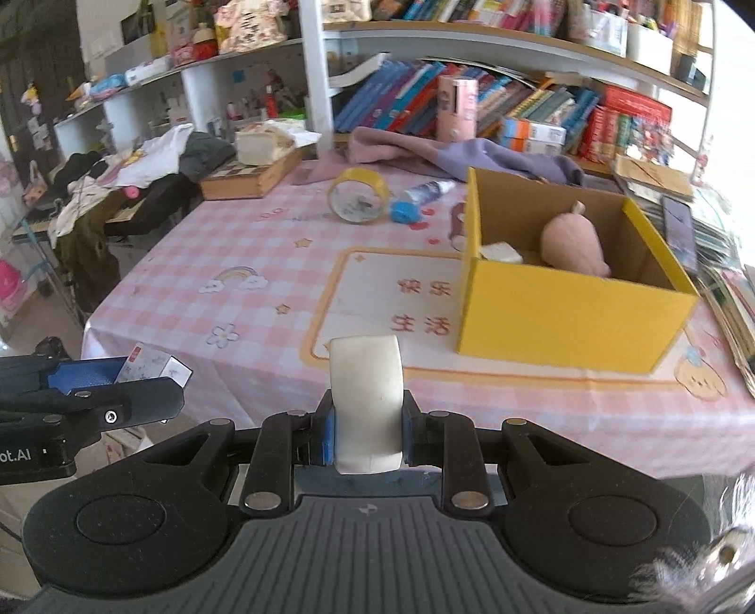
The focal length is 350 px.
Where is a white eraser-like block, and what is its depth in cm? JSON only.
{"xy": [367, 402], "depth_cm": 12.0}
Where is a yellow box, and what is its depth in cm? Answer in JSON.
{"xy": [566, 321], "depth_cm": 28.3}
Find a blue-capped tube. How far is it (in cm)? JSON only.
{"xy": [419, 199], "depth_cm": 56.3}
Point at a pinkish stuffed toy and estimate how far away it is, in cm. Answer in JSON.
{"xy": [573, 246], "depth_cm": 37.2}
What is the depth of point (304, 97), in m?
0.829
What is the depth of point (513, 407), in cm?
30.1
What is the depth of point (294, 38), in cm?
63.7
